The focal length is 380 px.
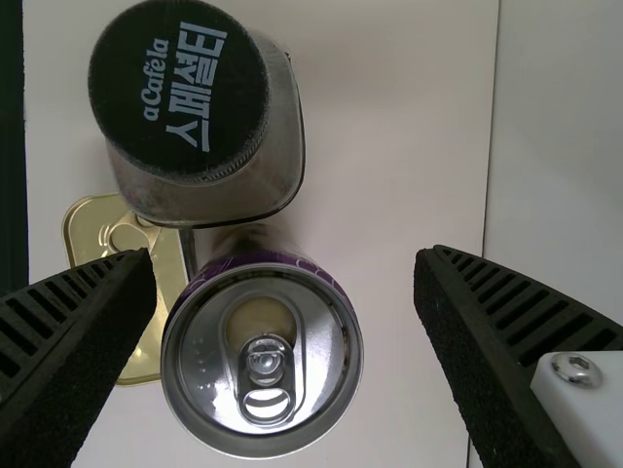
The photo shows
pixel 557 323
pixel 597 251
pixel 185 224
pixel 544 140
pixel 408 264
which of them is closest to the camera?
pixel 557 323

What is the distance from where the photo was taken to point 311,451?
26.6 centimetres

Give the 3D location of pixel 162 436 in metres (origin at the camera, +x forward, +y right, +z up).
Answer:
(0.250, -0.099, -0.134)

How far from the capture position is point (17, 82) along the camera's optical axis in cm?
22.0

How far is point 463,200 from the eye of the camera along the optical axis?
26.8cm

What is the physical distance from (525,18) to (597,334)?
0.788 feet

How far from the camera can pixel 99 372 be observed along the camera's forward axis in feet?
0.270

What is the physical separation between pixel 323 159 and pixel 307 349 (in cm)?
16.5

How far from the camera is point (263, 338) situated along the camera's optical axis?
104mm

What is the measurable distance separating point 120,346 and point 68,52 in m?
0.210

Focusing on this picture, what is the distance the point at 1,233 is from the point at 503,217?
317 millimetres

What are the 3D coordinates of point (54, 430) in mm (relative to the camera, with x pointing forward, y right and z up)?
(66, -45, -34)

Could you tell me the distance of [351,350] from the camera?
0.109 meters

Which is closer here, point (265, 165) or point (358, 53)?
point (265, 165)

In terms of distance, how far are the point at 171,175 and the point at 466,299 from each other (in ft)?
0.237

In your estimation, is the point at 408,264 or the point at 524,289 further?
the point at 408,264

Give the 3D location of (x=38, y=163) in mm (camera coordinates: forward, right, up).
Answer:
(225, -163, 42)

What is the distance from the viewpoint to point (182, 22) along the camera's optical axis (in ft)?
0.271

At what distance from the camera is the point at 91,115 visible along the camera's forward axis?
22.7cm

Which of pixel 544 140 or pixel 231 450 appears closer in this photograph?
pixel 231 450

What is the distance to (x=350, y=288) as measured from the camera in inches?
10.27

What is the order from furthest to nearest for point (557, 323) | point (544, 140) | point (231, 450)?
1. point (544, 140)
2. point (231, 450)
3. point (557, 323)

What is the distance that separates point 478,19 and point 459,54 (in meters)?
0.027
